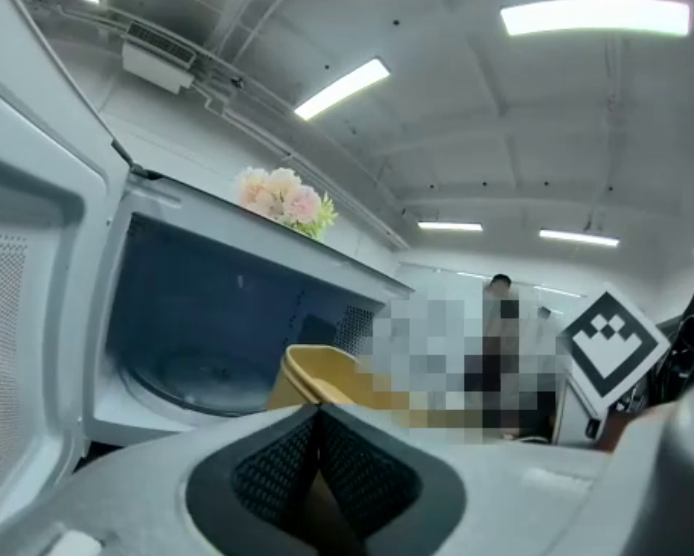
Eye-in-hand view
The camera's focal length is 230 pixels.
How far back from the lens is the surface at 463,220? 16.3 feet
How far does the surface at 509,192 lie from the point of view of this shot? 12.2 feet
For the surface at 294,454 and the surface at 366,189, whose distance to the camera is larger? the surface at 366,189
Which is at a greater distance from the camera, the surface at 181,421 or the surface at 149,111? the surface at 149,111
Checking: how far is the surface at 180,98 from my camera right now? 7.5 feet
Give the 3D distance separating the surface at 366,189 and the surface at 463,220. 7.8 feet
